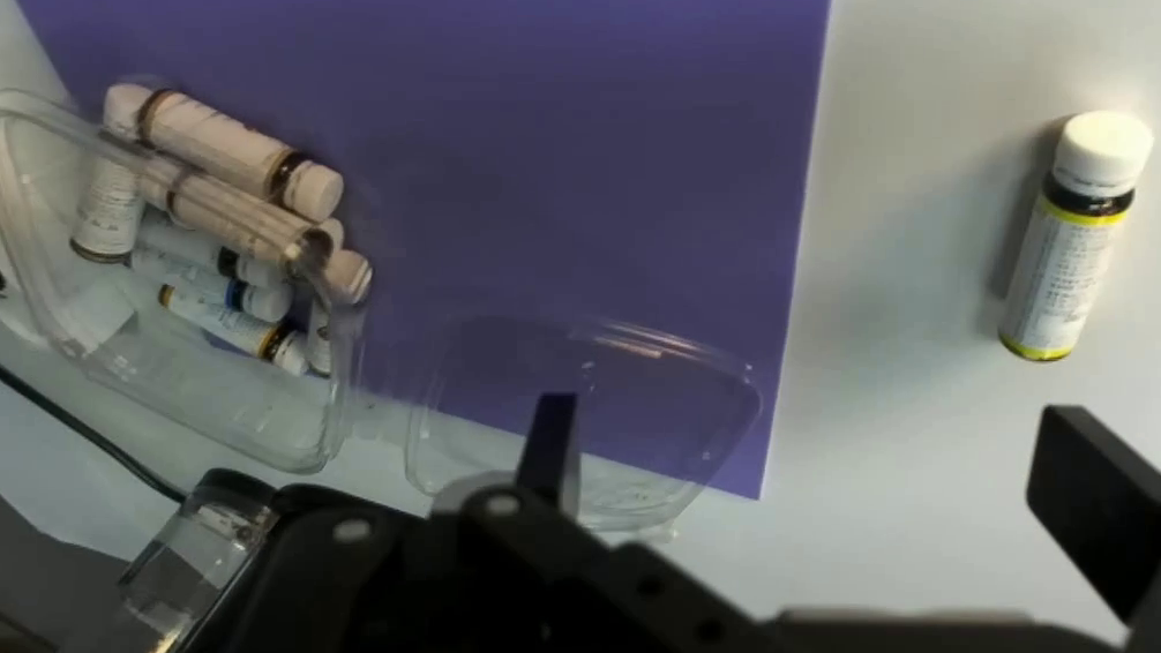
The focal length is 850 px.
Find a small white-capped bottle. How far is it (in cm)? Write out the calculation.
Pixel: (269, 340)
Edges: (160, 288), (304, 355)
Size in the image = √((304 - 160)² + (355 - 288)²) = 159 px
Physical size ≈ 7.7 cm
Distance from the camera = focal length × physical size / size in the image = 850 × 7.7 / 159 = 41.2 cm
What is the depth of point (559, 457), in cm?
13.0
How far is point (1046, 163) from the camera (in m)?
0.256
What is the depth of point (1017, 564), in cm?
40.1
